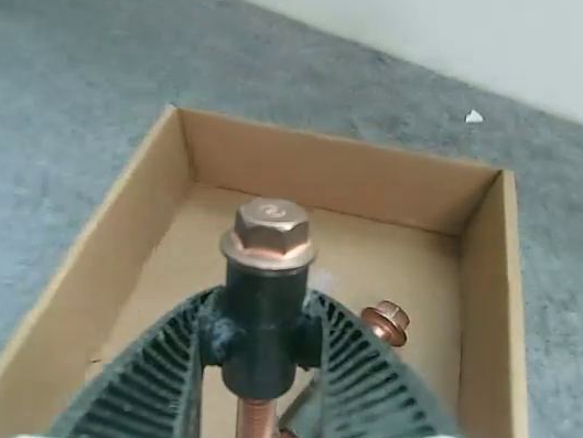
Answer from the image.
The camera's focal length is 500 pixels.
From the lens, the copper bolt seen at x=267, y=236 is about 10.1cm away.
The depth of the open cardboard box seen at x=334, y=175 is 22.9cm.
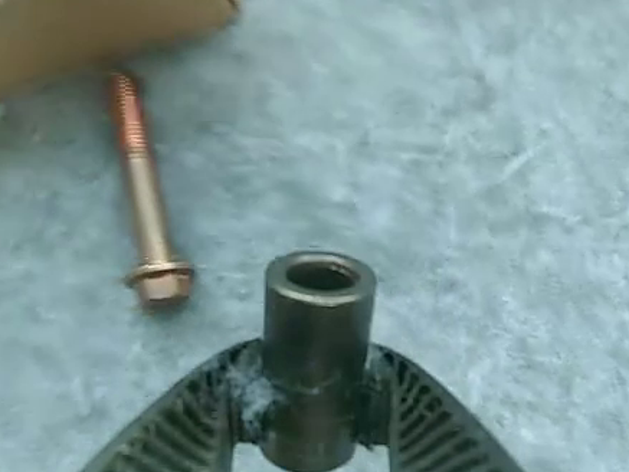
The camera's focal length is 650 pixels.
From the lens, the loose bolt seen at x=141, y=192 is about 19.8cm away.
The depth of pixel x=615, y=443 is 17.1cm.
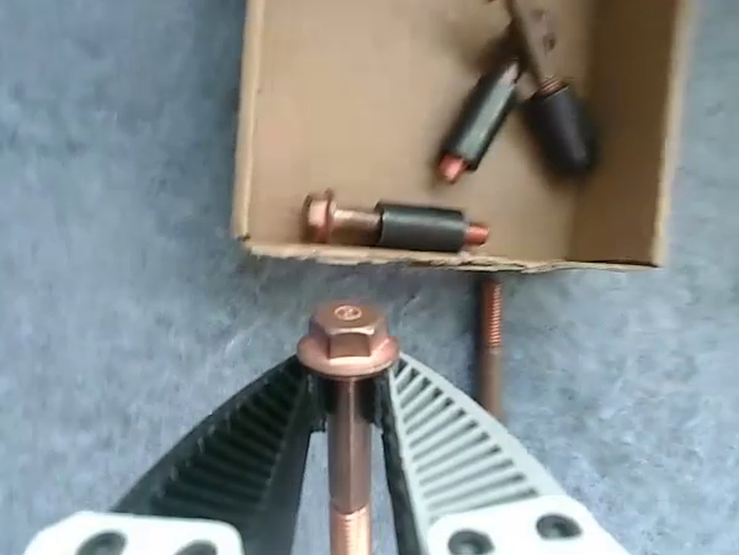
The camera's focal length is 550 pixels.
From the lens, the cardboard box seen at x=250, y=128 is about 16.5cm away.
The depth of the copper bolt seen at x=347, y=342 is 11.5cm.
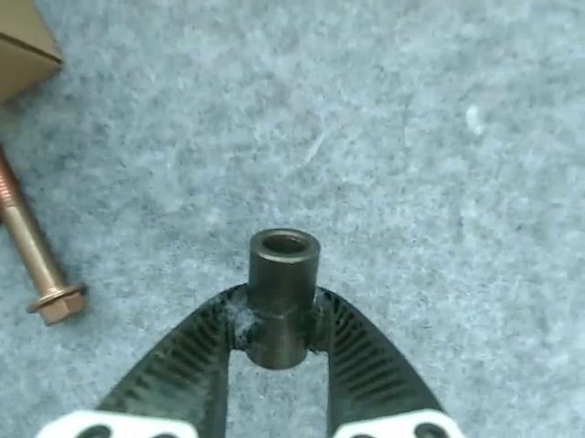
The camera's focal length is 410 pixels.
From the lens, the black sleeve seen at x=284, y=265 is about 9.8cm away.
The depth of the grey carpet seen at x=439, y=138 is 13.9cm.
